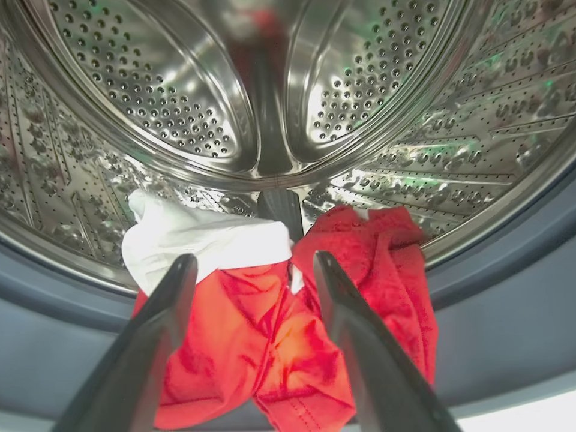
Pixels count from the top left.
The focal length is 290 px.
The real-world distance between the red clothes at (252, 342) and the spot at (507, 304) is approximately 5.6 inches.
A string stretched from the spot at (503, 332) to the spot at (575, 354) would measure 1.2 inches.
The camera sees the red clothes at (252, 342) at a depth of 6.2 inches.
From where the picture was taken, the spot at (461, 378) is about 6.2 inches away.
